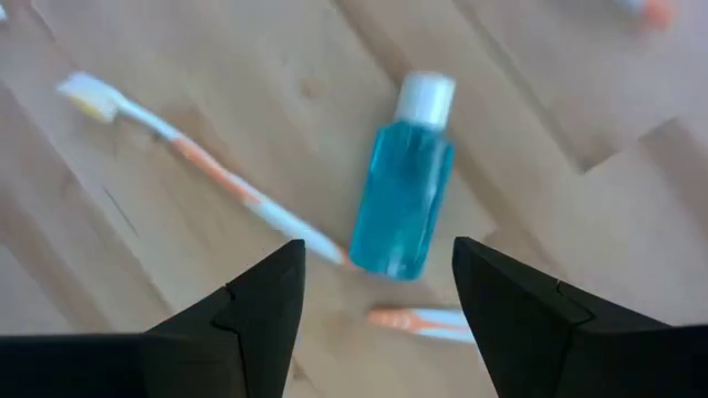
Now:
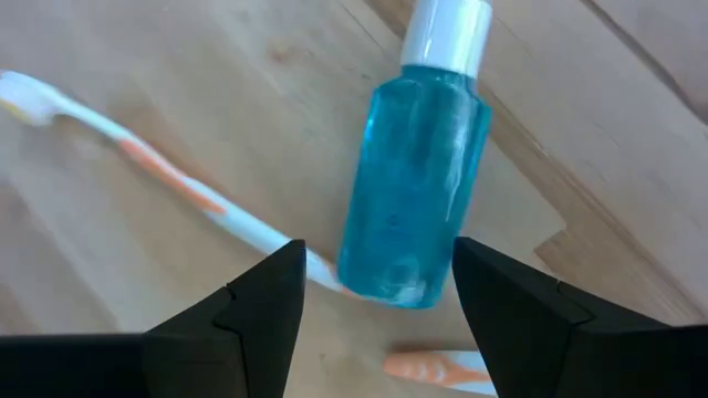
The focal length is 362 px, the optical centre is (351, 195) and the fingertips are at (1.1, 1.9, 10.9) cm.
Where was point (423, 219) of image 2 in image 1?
[410, 221]
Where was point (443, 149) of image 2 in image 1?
[424, 175]
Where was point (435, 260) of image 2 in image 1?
[418, 248]
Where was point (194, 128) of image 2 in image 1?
[236, 135]
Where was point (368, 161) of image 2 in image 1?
[375, 175]
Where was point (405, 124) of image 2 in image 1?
[400, 155]
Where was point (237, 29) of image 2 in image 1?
[277, 69]
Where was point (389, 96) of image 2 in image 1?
[390, 135]
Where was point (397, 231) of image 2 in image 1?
[392, 228]
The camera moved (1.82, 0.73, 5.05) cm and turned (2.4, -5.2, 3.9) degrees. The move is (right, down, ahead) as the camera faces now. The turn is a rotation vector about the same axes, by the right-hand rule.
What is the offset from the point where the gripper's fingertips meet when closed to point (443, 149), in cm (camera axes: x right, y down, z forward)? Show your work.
In image 1: (424, 175)
Lens distortion: small
Without the rotation = (424, 175) rotated by (-2.4, 5.2, -3.9) degrees = (458, 184)
Disparity in y = 184 - 149 = 35 px
Pixels from centre = 184 - 195 = -11 px
Depth = (focal length * move down - pixels from centre * move ahead) / disparity = (362 * 0.73 - (-11) * 5.05) / 35 = (264.26 - (-55.55)) / 35 = 319.81 / 35 = 9.1 cm
Right of the camera = (x - centre x) * depth / focal length = (443 - 351) * 9.1 / 362 = 2.3 cm
Down from the camera = (y - centre y) * depth / focal length = (149 - 195) * 9.1 / 362 = -1.2 cm
From the fingertips = (right, down, depth) - fingertips = (2.3, -1.2, 9.1) - (1.1, 1.9, 10.9) = (1.2, -3.1, -1.8) cm
Is that point where the fingertips would close? no
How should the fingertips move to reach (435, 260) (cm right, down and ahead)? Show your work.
In image 1: (418, 248)
Lens distortion: small, but the shift is too small to rely on once the turn is undone
Estimated depth: about 10.6 cm
Right of the camera = (x - centre x) * depth / focal length = (435 - 351) * 10.6 / 362 = 2.5 cm
Down from the camera = (y - centre y) * depth / focal length = (260 - 195) * 10.6 / 362 = 1.9 cm
From the fingertips = (right, down, depth) - fingertips = (2.5, 1.9, 10.6) - (1.1, 1.9, 10.9) = (1.4, 0.0, -0.3) cm
Is that point where the fingertips would close? yes
